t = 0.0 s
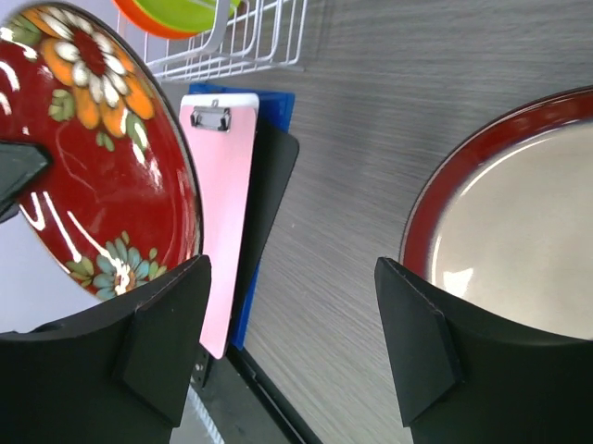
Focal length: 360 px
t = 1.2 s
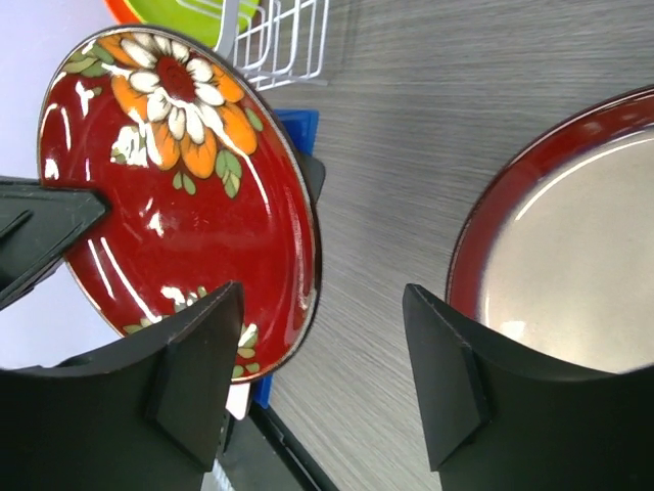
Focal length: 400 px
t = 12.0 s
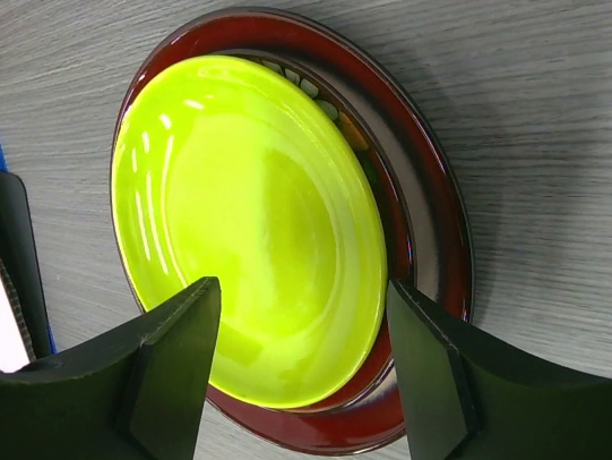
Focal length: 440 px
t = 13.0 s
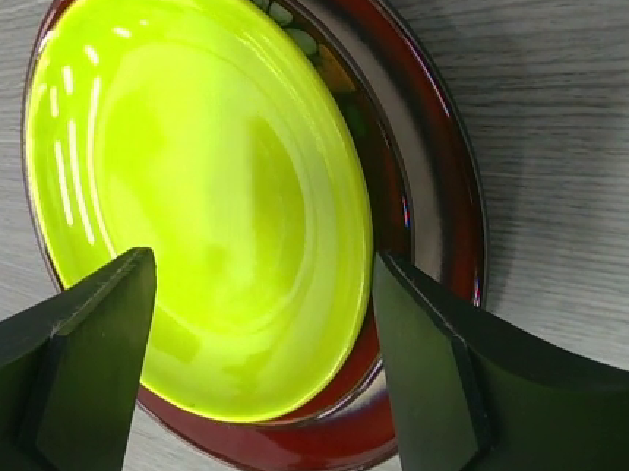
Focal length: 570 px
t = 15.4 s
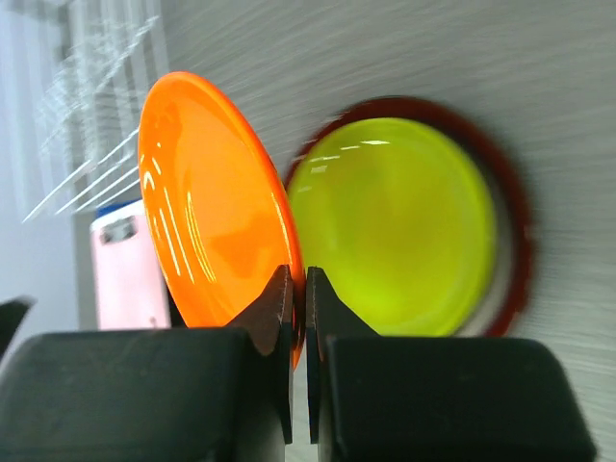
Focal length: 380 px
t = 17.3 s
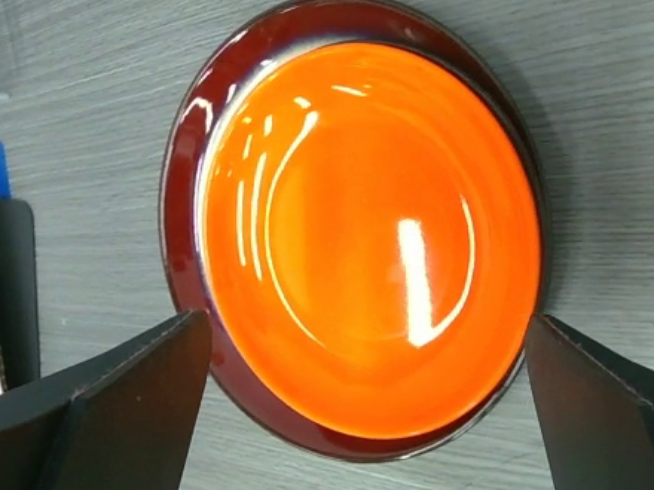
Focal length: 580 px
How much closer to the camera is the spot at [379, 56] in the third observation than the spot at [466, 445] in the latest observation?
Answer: 83 millimeters
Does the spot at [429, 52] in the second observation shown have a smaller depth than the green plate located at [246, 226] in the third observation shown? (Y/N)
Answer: N
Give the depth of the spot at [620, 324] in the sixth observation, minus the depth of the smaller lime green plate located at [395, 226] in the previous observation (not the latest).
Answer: -44 millimeters
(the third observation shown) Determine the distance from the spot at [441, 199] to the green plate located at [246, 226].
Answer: Around 82 millimeters
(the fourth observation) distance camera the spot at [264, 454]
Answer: Around 220 millimeters
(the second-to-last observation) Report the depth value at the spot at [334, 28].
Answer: Around 299 millimeters
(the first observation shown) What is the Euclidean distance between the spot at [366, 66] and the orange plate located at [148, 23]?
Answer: Around 321 millimeters
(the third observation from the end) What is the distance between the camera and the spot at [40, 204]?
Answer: Around 214 millimeters
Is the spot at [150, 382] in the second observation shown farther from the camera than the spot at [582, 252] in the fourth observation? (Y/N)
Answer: N
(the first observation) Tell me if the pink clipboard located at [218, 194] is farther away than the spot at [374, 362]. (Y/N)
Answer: Y
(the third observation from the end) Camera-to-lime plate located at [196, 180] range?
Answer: Around 182 millimeters
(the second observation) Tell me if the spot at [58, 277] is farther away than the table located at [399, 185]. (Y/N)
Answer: Y
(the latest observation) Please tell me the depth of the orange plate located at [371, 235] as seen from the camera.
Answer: Around 234 millimeters
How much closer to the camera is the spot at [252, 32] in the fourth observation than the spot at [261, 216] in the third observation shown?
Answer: 37 millimeters
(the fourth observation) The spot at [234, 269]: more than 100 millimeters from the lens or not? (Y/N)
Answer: Y
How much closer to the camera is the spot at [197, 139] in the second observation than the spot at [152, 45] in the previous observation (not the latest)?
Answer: 333 millimeters
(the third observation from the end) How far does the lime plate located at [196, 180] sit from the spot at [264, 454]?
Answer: Around 108 millimeters
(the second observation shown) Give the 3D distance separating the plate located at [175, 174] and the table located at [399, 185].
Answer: Around 164 millimeters
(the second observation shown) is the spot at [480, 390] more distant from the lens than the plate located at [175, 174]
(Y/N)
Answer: N
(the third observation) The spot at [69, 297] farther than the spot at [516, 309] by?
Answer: Around 204 millimeters
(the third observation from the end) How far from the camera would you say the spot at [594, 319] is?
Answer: Around 166 millimeters
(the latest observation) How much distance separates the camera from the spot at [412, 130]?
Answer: Around 216 millimeters
